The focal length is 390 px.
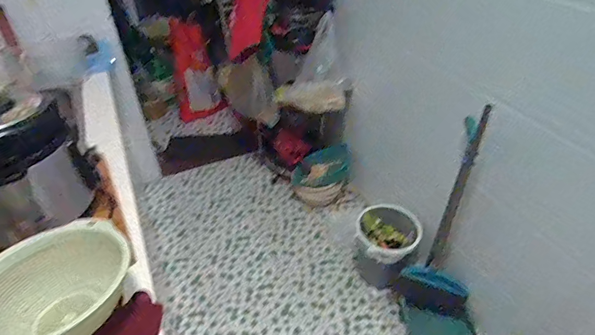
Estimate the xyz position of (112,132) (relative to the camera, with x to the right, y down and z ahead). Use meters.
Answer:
(-0.594, -0.113, 1.246)

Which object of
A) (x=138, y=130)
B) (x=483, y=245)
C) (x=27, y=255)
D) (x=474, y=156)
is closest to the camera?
(x=27, y=255)

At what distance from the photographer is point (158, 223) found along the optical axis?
84.14 inches

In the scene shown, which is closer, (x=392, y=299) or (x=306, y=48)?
(x=392, y=299)

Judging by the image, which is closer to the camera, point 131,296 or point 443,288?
point 131,296

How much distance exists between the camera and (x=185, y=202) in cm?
228.1

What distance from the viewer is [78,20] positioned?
5.717 ft

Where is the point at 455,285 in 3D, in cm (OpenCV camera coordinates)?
(62.7, 47.0, 153.7)

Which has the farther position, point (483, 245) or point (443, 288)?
point (443, 288)

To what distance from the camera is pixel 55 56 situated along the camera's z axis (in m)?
1.688

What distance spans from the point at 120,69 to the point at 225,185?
0.869 meters

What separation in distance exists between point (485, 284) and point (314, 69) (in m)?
1.213

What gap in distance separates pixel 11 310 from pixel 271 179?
182.1cm

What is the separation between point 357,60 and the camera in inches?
69.57

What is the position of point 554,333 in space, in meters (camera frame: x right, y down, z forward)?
(0.896, 0.581, 1.352)

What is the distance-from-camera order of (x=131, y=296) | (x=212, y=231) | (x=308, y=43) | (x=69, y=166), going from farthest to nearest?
(x=212, y=231) → (x=308, y=43) → (x=69, y=166) → (x=131, y=296)

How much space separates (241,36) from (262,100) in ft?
1.145

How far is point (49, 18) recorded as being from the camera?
167.5 centimetres

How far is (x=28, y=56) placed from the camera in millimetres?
1617

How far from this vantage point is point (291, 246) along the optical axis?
1.982 m

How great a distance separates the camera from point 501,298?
144.6cm

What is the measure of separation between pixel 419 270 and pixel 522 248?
0.400 m

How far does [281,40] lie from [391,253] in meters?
1.138
